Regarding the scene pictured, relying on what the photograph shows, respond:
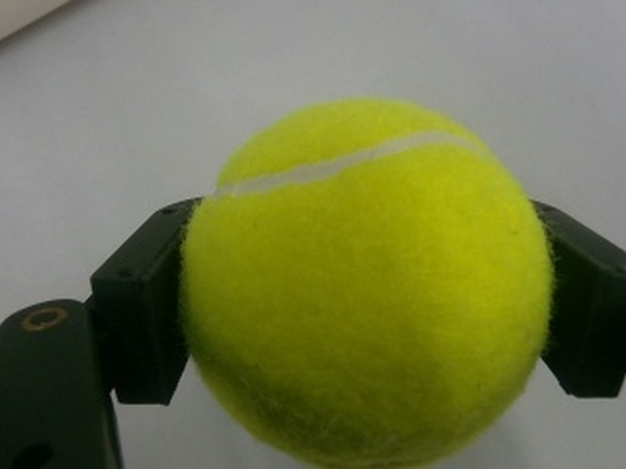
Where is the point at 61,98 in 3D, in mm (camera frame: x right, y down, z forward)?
(-92, -50, 156)

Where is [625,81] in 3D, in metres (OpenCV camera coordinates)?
(0.109, -0.054, 0.145)

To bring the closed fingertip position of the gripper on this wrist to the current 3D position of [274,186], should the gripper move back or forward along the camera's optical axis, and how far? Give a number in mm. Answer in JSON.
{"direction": "back", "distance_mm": 42}

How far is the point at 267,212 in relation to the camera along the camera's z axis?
0.069m

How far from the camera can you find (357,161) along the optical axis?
6.8 centimetres

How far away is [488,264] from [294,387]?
36 mm

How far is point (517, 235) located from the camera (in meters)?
0.071

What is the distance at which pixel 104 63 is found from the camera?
15.7 cm

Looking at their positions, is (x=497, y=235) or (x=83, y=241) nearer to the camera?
(x=497, y=235)

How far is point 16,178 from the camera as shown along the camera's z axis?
0.152m

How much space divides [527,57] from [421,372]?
13.4cm

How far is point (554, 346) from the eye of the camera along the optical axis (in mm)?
84

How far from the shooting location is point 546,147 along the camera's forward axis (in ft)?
0.470

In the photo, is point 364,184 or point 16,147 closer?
point 364,184

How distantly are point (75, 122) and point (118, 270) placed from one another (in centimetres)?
10.7

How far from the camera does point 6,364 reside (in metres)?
0.062

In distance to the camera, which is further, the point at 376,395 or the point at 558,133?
the point at 558,133

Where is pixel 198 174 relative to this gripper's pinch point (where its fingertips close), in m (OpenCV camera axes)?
(-0.051, -0.029, 0.036)

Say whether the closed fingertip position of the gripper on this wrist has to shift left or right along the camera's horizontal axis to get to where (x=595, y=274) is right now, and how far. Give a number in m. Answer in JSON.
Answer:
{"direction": "right", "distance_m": 0.038}

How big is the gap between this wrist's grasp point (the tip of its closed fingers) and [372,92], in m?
0.070

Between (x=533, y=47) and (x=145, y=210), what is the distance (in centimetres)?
14.8

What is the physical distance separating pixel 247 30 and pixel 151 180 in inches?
2.57

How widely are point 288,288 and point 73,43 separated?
149 millimetres

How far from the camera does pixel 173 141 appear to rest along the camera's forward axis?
151mm

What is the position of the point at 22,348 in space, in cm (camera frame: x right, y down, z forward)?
(-4.4, 1.7, 6.5)
